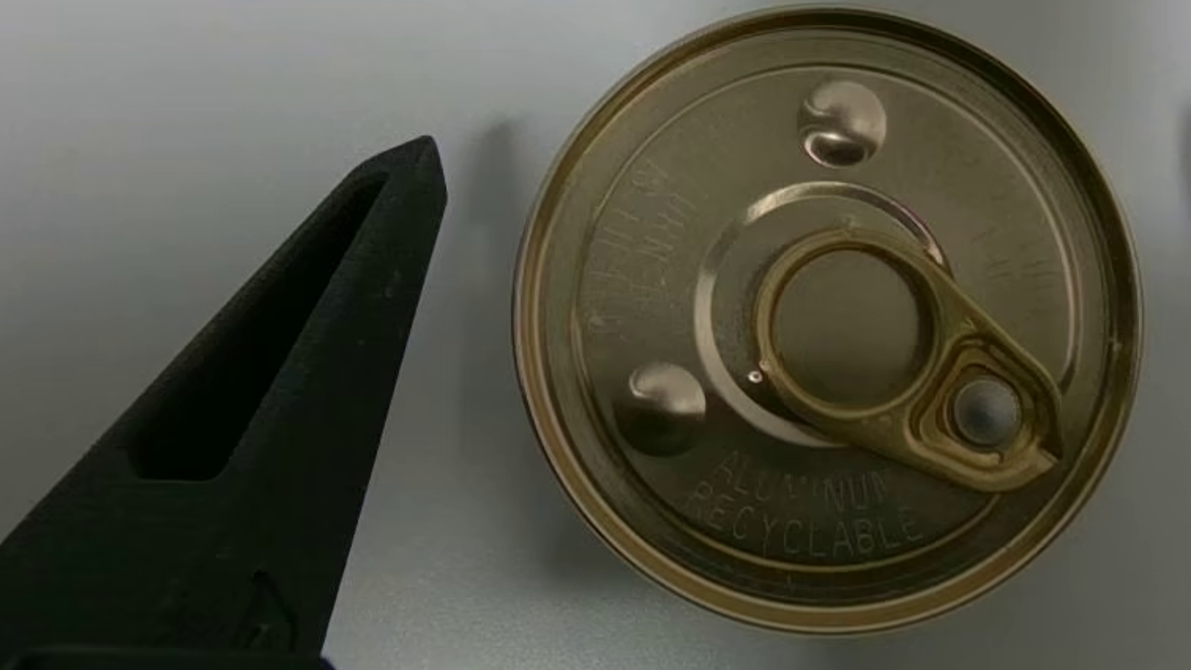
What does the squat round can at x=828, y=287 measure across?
6.8 cm.
